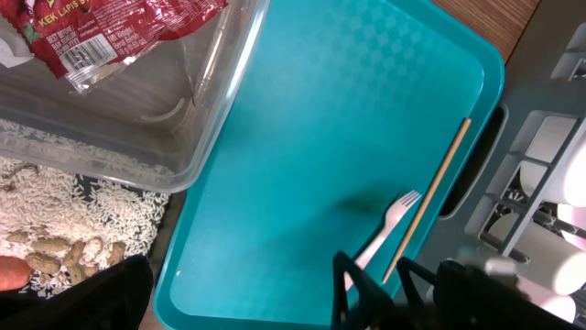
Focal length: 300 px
Relative to the gripper, how far over to the left or right is the red crinkled snack wrapper? Answer in centimeters.
Answer:
left by 14.1 centimeters
In this wrist-cam shot, is the thin wooden chopstick on the left or the right side of the fingers?
Answer:
right
Please give the horizontal and the vertical move that line up the jaws with the teal plastic tray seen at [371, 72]. Answer in centimeters.
Answer:
right by 8.0 centimeters, up by 2.4 centimeters
With 10 centimeters more along my pointing direction, would I still be short of the teal plastic tray?
Answer:
yes
